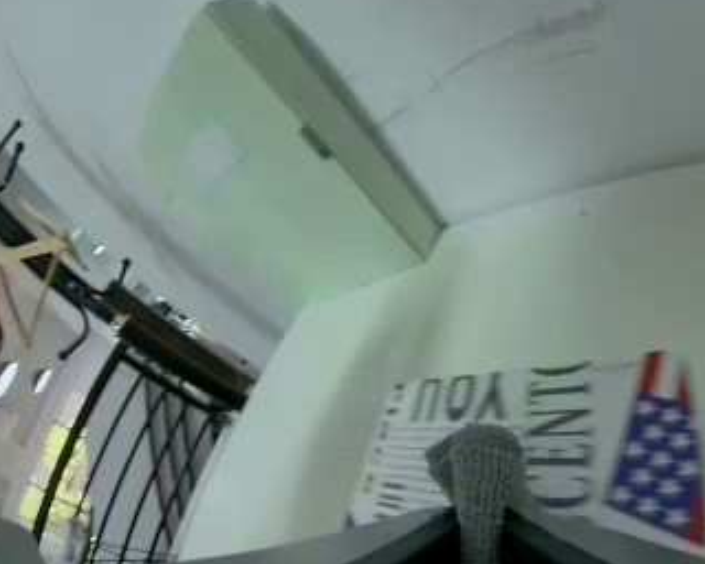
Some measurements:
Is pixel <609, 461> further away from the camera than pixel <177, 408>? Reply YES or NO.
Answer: NO
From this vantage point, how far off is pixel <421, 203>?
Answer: 15.2 in
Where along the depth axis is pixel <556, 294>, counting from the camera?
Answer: 7.9 in
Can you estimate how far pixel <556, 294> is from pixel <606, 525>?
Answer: 6.5 in
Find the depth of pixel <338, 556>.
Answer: 2.6 in
